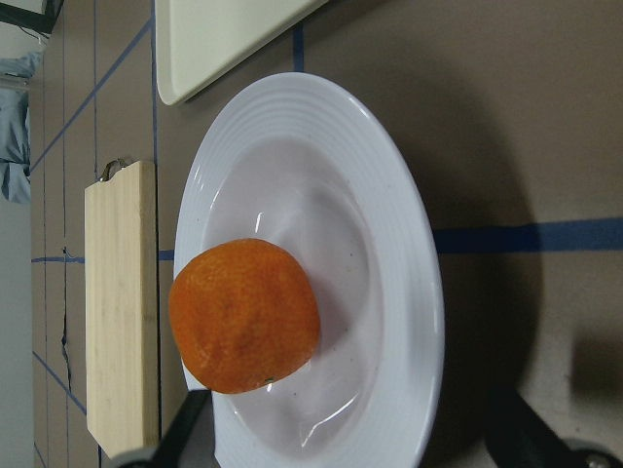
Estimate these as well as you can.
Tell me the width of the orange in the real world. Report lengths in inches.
2.7
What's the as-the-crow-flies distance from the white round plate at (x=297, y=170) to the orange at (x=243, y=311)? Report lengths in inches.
3.0
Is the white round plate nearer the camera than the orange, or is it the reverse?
orange
